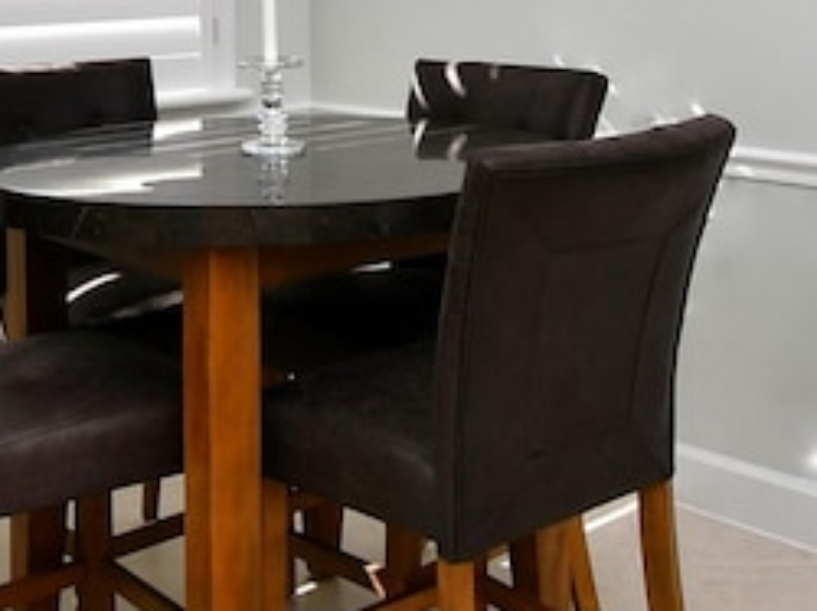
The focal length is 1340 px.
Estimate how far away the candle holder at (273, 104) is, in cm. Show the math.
Edge pixels: (274, 58), (272, 160)
Actual size ≈ 17.3 cm
Size in the image = √((274 - 272)² + (160 - 58)²) = 102 px
Distance = focal length · actual size / size in the image = 1340 · 17.3 / 102 = 227.3 cm
